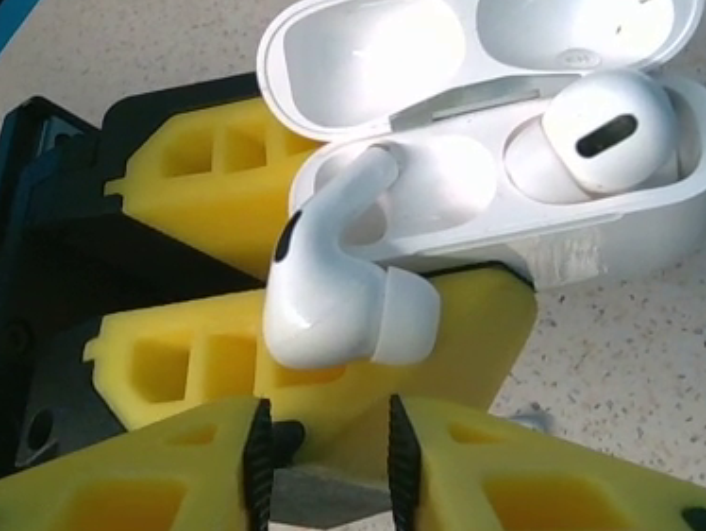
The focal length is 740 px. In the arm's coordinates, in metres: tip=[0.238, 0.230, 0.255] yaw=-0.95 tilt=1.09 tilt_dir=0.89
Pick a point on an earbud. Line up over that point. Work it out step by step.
Earbud: pixel (606, 131)
Where the gripper would land: (363, 446)
Gap right in the picture ≈ 0.040 m
Gap up in the picture ≈ 0.034 m
Picture right, in the arm's axes = (cos(yaw), sin(yaw)) = (cos(-0.95), sin(-0.95)) = (0.582, -0.813)
Picture up, in the arm's axes = (-sin(yaw), cos(yaw)) = (0.813, 0.582)
Move = gap right × picture right + gap up × picture up = 0.040 × (0.582, -0.813) + 0.034 × (0.813, 0.582) = (0.051, -0.013) m
Target = tip + move = (0.238, 0.230) + (0.051, -0.013) = (0.289, 0.217) m
Length of the move = √(0.051² + (-0.013)²) = 0.053 m
Lined up before moving (within 0.02 m)? 0.053 ≥ 0.02, so no
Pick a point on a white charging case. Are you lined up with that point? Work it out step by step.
White charging case: pixel (431, 59)
Where the gripper would land: (363, 446)
Gap right in the picture ≈ 0.019 m
Gap up in the picture ≈ 0.052 m
Picture right, in the arm's axes = (cos(yaw), sin(yaw)) = (cos(-0.95), sin(-0.95)) = (0.582, -0.813)
Picture up, in the arm's axes = (-sin(yaw), cos(yaw)) = (0.813, 0.582)
Move = gap right × picture right + gap up × picture up = 0.019 × (0.582, -0.813) + 0.052 × (0.813, 0.582) = (0.053, 0.015) m
Target = tip + move = (0.238, 0.230) + (0.053, 0.015) = (0.291, 0.245) m
Length of the move = √(0.053² + 0.015²) = 0.055 m
Lined up (within 0.02 m)? 0.055 ≥ 0.02, so no
